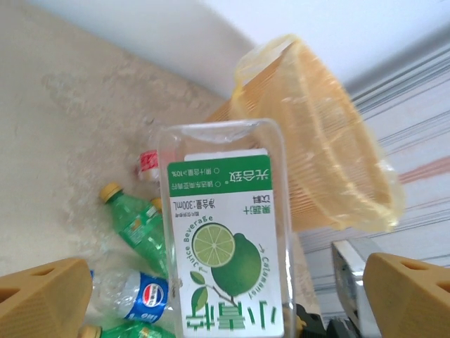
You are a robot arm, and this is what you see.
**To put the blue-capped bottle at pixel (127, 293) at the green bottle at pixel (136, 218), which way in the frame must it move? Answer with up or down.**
Up.

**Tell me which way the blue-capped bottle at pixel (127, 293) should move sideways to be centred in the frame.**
Right.

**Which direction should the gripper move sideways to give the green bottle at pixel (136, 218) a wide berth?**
Right.

